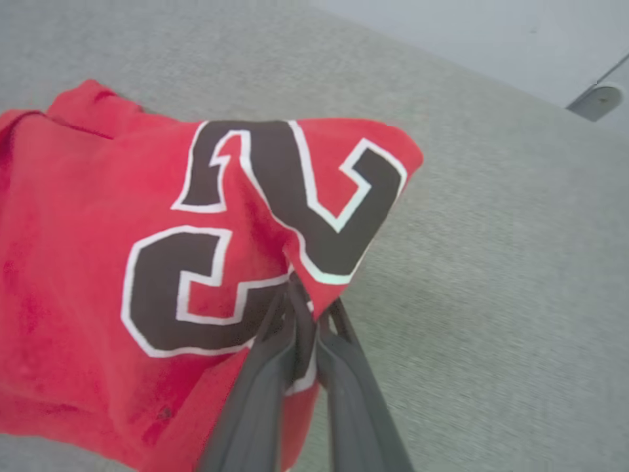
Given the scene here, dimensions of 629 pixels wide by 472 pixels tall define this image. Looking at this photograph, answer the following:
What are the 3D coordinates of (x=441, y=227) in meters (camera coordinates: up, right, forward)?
(0.005, 0.082, 0.212)

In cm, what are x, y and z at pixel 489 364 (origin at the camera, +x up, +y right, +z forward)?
(-7.5, 10.3, 19.1)

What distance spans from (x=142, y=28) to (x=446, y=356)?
310mm

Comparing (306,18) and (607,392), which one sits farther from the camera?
(306,18)

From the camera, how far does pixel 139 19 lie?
0.238m

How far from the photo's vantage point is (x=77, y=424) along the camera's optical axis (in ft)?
0.454

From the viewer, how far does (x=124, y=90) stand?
20.8 cm

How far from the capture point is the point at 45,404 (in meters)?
0.139

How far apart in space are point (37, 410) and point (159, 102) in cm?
18.5

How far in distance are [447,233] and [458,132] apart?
86 mm

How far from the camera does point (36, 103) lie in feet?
0.641

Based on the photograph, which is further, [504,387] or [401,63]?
[401,63]

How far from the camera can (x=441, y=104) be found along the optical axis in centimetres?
25.2

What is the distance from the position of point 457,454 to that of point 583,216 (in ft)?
0.637

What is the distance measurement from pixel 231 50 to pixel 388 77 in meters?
0.123

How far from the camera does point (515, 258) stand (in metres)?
0.216

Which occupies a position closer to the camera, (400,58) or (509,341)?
(509,341)

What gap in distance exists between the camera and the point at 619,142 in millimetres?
287

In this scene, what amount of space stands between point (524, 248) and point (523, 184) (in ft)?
0.167

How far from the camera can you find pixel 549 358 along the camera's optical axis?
199mm

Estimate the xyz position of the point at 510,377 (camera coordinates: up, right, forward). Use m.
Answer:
(-0.083, 0.116, 0.191)
